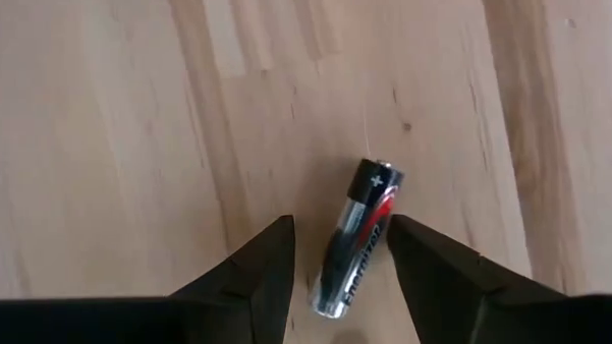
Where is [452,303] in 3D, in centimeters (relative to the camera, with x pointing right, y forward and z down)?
(3.1, 6.8, 2.8)

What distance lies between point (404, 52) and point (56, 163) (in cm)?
11.6

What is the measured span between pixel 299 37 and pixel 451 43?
0.044m

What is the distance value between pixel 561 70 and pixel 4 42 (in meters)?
0.170

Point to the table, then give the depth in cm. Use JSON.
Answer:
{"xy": [108, 111], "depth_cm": 10.7}

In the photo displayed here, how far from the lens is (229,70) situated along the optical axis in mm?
101

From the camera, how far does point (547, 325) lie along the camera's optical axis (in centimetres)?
4.4

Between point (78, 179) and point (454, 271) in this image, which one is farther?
point (78, 179)

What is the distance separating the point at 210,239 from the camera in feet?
0.350

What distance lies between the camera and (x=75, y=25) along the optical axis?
10.6cm

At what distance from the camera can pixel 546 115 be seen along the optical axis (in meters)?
0.092

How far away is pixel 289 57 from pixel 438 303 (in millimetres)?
77

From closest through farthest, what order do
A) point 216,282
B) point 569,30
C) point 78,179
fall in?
point 216,282 < point 569,30 < point 78,179

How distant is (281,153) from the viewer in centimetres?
10.2

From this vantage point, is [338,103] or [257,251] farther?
[338,103]

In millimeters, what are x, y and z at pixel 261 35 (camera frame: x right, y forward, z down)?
(-13, 99, -41)

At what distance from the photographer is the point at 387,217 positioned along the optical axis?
0.093m

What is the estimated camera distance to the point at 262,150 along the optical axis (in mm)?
102
